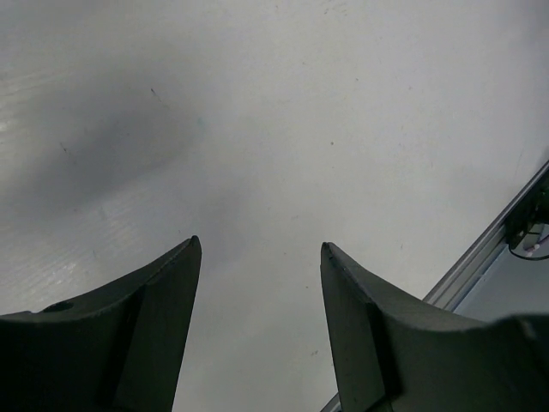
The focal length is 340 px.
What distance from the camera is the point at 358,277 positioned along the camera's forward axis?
10.1 centimetres

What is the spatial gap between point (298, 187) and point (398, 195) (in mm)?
150

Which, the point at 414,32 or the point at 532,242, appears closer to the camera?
the point at 414,32

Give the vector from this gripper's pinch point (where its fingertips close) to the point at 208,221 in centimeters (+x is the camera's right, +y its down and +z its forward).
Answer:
(-4.4, -0.7, 11.2)

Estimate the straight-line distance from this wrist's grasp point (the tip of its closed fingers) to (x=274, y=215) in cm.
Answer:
14.7

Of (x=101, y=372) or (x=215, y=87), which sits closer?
(x=101, y=372)

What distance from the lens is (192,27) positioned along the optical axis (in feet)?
0.730

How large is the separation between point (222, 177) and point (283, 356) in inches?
7.82

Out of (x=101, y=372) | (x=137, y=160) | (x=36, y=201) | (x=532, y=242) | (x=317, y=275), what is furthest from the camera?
(x=532, y=242)

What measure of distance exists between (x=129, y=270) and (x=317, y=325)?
210 mm

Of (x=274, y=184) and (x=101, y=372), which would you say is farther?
(x=274, y=184)

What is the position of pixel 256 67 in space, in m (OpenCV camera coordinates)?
(-0.012, -0.107, 0.255)

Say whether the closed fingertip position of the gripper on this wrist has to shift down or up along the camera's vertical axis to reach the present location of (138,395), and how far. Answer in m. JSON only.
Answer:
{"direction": "down", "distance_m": 0.030}

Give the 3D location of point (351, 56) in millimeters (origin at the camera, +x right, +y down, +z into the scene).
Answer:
(71, -138, 304)

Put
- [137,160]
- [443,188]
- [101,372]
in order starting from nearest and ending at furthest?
1. [101,372]
2. [137,160]
3. [443,188]

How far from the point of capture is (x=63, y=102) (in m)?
0.192

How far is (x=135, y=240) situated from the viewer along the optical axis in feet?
0.763

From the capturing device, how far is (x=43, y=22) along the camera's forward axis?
179mm

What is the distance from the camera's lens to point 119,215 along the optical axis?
0.732 feet

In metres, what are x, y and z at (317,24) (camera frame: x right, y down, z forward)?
(0.037, -0.153, 0.277)

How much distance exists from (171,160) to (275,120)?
3.63 inches

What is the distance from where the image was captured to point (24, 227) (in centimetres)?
19.5

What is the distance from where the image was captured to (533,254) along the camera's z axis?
2.220ft

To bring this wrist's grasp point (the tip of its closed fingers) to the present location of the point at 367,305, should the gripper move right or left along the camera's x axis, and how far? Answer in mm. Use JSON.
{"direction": "right", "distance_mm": 28}

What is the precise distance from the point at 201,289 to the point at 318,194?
0.449ft

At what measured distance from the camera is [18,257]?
0.644 feet

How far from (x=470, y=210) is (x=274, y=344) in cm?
36.0
